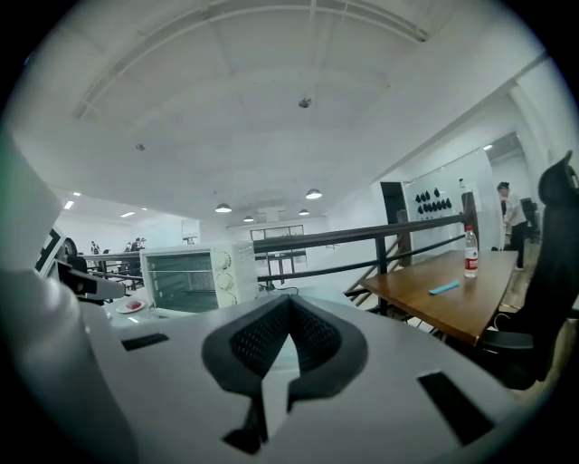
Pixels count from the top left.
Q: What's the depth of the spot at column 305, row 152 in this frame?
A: 11.5 feet
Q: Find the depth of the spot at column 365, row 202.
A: 11.9 feet
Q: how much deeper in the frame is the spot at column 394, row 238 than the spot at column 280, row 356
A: 6.8 feet
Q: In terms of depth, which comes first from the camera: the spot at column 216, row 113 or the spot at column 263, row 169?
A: the spot at column 216, row 113
